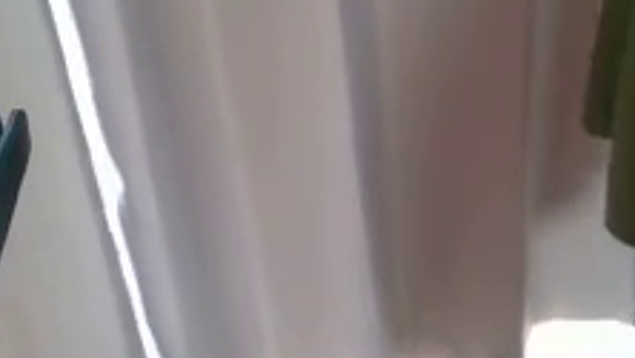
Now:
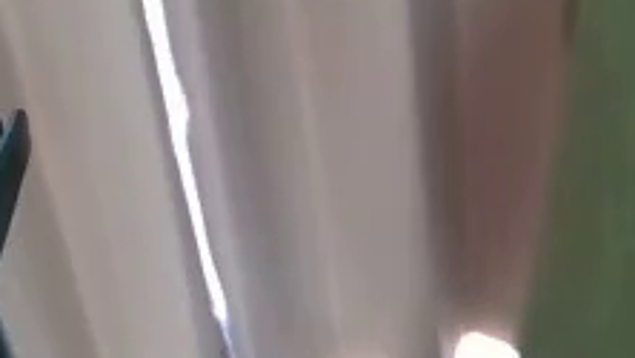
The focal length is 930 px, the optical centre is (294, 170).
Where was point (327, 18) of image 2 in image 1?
[256, 70]
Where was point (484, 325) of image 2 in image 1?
out of view
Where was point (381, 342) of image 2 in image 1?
out of view
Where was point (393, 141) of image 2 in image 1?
[329, 190]
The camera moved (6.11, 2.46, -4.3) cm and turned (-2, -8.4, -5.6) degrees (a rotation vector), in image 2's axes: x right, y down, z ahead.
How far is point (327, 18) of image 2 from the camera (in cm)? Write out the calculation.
Same point in image 1: (256, 70)
Lens distortion: small
Corrected for the turn = (256, 70) rotated by (2, 8.4, 5.6) degrees = (404, 40)
Shift in x = 404 - 327 = 77 px
Pixels from centre = 404 - 294 = 110 px
Depth = (focal length · move right - pixels from centre · move ahead) / shift = (930 · 6.11 - 110 · (-4.3)) / 77 = (5682.3 - (-473)) / 77 = 6155.3 / 77 = 79.9 cm
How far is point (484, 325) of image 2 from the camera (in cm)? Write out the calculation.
Same point in image 1: out of view, so can't triangulate
Estimated depth ≈ 105.9 cm
